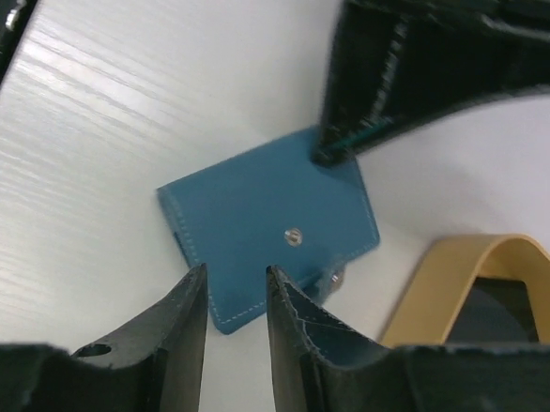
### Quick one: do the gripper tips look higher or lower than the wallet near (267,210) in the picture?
The gripper tips are lower in the picture.

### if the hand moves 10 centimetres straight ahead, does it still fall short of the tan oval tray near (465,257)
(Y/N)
N

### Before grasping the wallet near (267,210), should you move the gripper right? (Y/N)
Y

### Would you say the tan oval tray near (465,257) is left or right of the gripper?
I'm going with right.

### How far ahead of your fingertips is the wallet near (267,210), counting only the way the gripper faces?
Approx. 47 millimetres.

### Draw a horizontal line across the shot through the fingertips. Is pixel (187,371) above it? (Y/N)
N.

